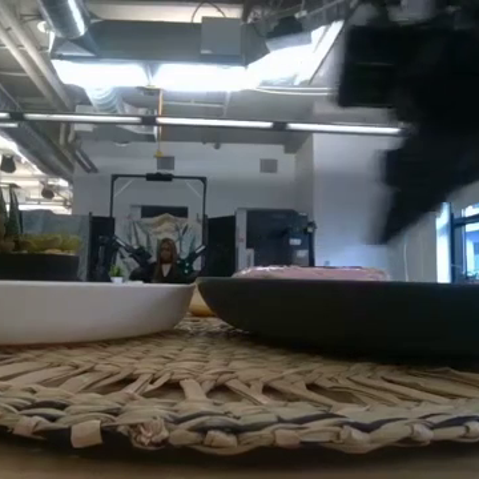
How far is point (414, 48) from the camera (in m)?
0.267
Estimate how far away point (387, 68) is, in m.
0.279
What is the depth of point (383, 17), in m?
0.260
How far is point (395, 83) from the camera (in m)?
0.289
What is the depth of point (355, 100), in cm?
31.2
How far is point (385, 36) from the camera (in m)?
0.265
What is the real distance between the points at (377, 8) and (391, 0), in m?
0.010
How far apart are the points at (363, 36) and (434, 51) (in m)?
0.042
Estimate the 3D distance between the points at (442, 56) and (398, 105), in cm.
5.3
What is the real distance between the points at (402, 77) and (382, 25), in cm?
4.1
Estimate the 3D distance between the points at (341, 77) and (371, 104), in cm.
3.6
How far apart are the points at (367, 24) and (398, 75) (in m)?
0.042
